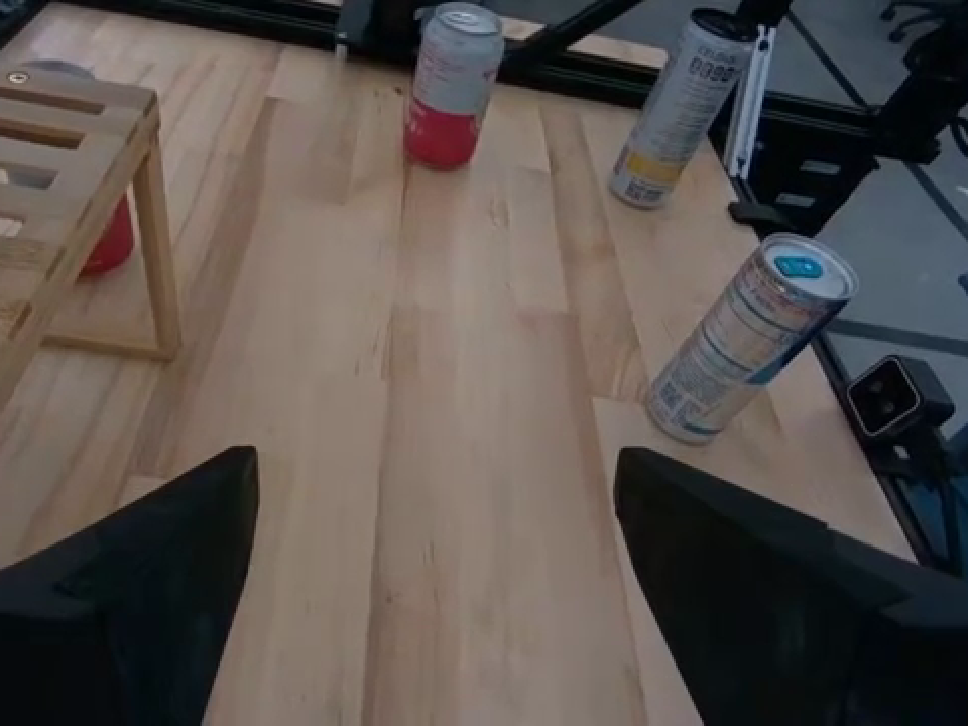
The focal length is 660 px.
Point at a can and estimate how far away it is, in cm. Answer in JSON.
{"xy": [795, 283], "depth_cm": 33.4}
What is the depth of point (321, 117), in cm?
62.1
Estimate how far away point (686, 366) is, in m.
0.404
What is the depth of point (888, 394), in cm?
43.9
